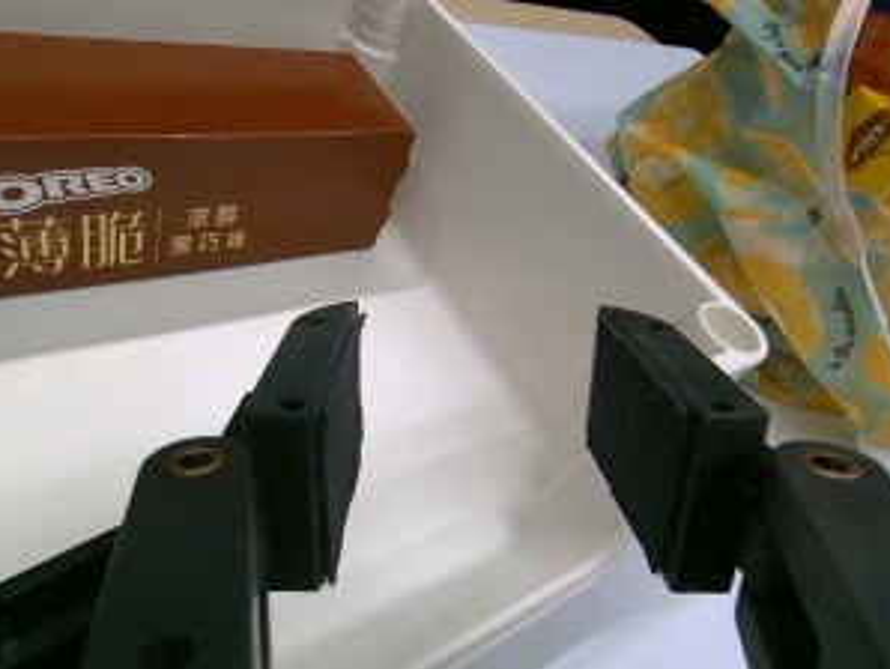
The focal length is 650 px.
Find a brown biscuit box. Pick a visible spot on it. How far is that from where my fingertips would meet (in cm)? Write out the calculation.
Where the fingertips would meet: at (493, 370), depth ~ 11.2 cm
Brown biscuit box: at (28, 162), depth ~ 15.8 cm
Forward = object depth - fingertip depth = 15.8 - 11.2 = 4.6 cm
Right of the fingertips ~ -11.0 cm
Down from the fingertips ~ -5.0 cm
Straight-line distance = sqrt(forward**2 + right**2 + down**2) = sqrt(4.6**2 + (-11.0)**2 + (-5.0)**2) = 12.9 cm
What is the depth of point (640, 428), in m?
0.090
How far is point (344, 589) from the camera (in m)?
0.169
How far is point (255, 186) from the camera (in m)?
0.201
